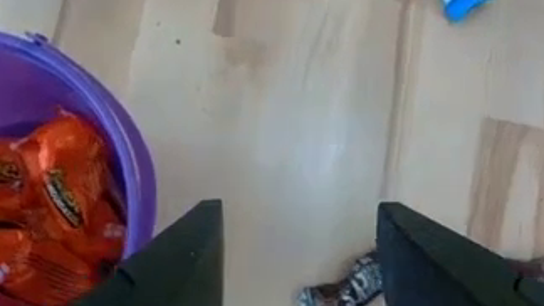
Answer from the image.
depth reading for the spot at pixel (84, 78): 0.208 m
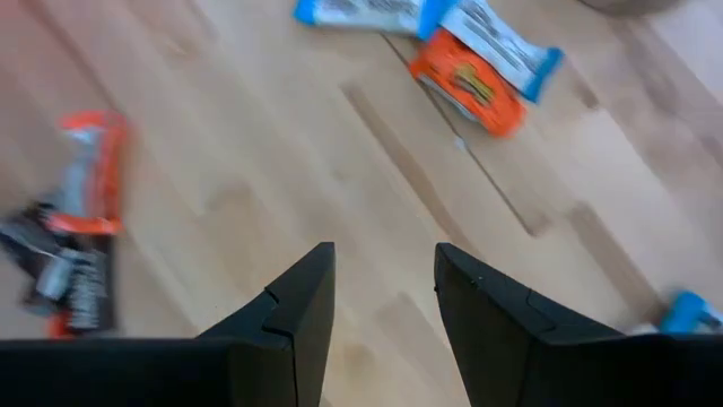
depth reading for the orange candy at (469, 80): 0.224 m
